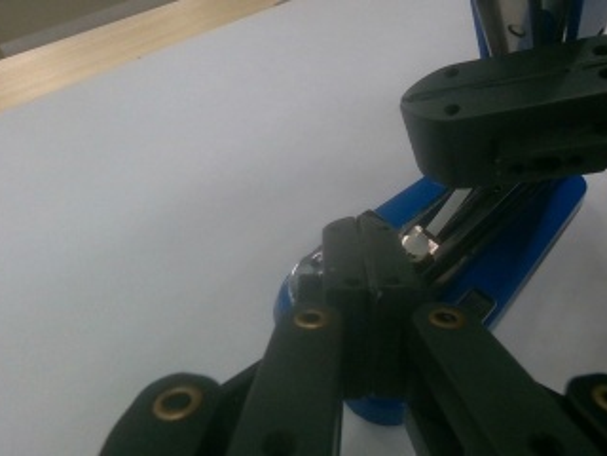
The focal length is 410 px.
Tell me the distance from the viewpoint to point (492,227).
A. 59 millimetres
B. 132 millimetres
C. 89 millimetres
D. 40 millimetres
B

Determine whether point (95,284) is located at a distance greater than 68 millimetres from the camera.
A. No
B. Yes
B

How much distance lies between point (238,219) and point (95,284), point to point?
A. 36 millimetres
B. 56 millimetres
B

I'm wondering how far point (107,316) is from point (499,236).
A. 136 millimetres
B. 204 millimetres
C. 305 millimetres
A

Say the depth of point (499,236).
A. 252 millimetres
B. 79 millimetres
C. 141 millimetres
C

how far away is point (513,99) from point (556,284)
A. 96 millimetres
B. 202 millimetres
A

